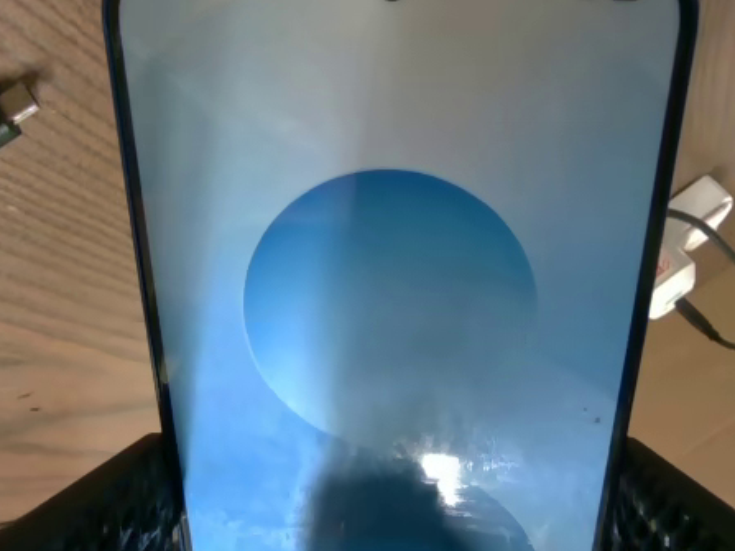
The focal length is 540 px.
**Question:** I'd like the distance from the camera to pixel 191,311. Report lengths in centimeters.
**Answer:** About 8.3 centimeters.

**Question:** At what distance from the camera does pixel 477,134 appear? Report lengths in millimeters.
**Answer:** Maybe 71 millimeters.

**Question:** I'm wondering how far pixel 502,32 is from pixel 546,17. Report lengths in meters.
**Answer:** The distance is about 0.006 meters.

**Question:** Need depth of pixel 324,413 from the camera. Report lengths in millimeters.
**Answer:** 85 millimeters, roughly.

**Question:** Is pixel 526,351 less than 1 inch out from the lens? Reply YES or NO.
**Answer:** NO

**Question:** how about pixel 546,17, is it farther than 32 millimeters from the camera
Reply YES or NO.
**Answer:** YES

